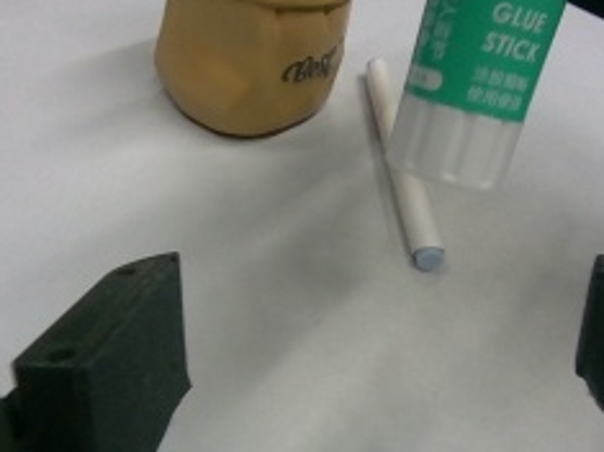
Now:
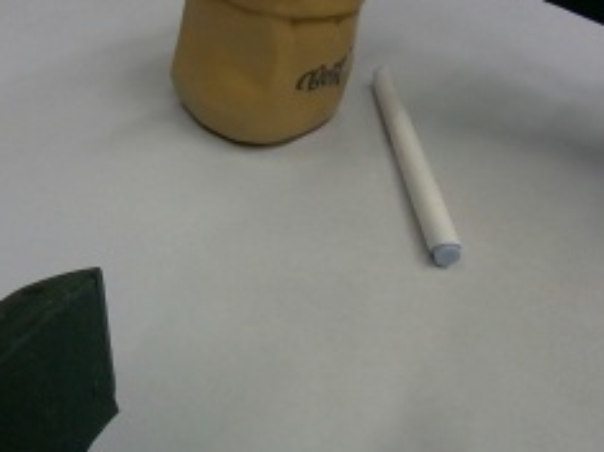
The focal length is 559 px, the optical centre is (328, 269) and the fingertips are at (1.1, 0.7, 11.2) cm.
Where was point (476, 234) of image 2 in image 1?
[460, 238]
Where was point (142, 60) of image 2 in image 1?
[122, 44]
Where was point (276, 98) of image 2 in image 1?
[260, 90]
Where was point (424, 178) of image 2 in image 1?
[410, 179]
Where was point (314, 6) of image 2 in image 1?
out of view
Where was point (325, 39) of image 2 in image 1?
[312, 30]
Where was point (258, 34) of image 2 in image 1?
[242, 22]
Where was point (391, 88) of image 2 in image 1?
[385, 82]
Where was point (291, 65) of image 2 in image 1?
[276, 55]
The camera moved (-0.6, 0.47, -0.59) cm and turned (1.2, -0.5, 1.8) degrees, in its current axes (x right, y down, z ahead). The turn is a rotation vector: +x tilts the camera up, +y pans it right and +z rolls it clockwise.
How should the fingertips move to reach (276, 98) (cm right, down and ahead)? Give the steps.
Same point in image 1: (260, 90)
Lens distortion: small
Corrected for the turn = (260, 90) rotated by (-1.2, 0.5, -1.8) degrees = (260, 105)
Parallax in x = 260 - 276 = -16 px
Pixels from centre = 260 - 328 = -68 px
Depth = (focal length * move right - pixels from centre * move ahead) / parallax = (559 * (-0.6) - (-68) * (-0.59)) / (-16) = (-335.4 - 40.12) / (-16) = -375.52 / (-16) = 23.5 cm
Right of the camera = (x - centre x) * depth / focal length = (276 - 328) * 23.5 / 559 = -2.2 cm
Down from the camera = (y - centre y) * depth / focal length = (98 - 269) * 23.5 / 559 = -7.2 cm
From the fingertips = (right, down, depth) - fingertips = (-2.2, -7.2, 23.5) - (1.1, 0.7, 11.2) = (-3.3, -7.9, 12.3) cm
Is that point where the fingertips would close? no
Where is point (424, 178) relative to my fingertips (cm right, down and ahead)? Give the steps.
Same point in image 1: (410, 179)
Lens distortion: small
Corrected for the turn = (410, 179) rotated by (-1.2, 0.5, -1.8) degrees = (412, 188)
Parallax in x = 412 - 424 = -12 px
Pixels from centre = 412 - 328 = 84 px
Depth = (focal length * move right - pixels from centre * move ahead) / parallax = (559 * (-0.6) - 84 * (-0.59)) / (-12) = (-335.4 - (-49.56)) / (-12) = -285.84 / (-12) = 23.8 cm
Right of the camera = (x - centre x) * depth / focal length = (424 - 328) * 23.8 / 559 = 4.1 cm
Down from the camera = (y - centre y) * depth / focal length = (178 - 269) * 23.8 / 559 = -3.9 cm
From the fingertips = (right, down, depth) - fingertips = (4.1, -3.9, 23.8) - (1.1, 0.7, 11.2) = (3.0, -4.6, 12.6) cm
Is that point where the fingertips would close? no
